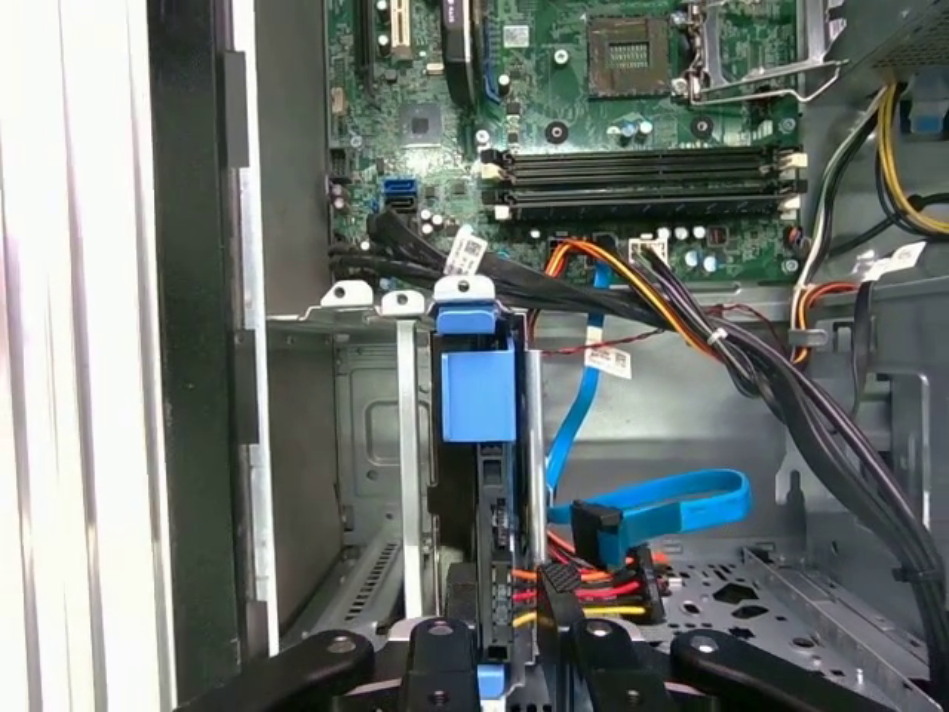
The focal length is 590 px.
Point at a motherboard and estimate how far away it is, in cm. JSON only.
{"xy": [531, 122], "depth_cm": 30.9}
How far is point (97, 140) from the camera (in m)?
0.339
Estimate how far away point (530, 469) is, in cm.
18.2
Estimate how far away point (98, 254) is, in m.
0.340
